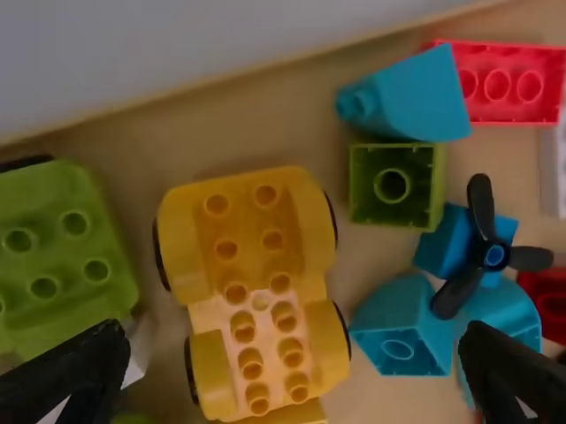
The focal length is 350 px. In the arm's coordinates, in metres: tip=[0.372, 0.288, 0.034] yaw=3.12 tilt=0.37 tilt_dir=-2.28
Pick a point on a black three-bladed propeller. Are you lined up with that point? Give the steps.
Black three-bladed propeller: pixel (481, 207)
Spot straight below the gripper: (271, 297)
Offset right in the image ≈ 0.086 m
Offset up in the image ≈ 0.030 m
Image right, in the arm's axes = (cos(yaw), sin(yaw)) = (cos(3.12), sin(3.12)) = (-1.000, 0.022)
Image up, in the arm's axes = (-sin(yaw), cos(yaw)) = (-0.022, -1.000)
Move = offset right × image right + offset up × image up = 0.086 × (-1.000, 0.022) + 0.030 × (-0.022, -1.000) = (-0.087, -0.028) m
Goal = tip + move = (0.372, 0.288) + (-0.087, -0.028) = (0.285, 0.260) m
Length of the move = √((-0.087)² + (-0.028)²) = 0.091 m
Lined up (within 0.02 m)? 0.091 ≥ 0.02, so no
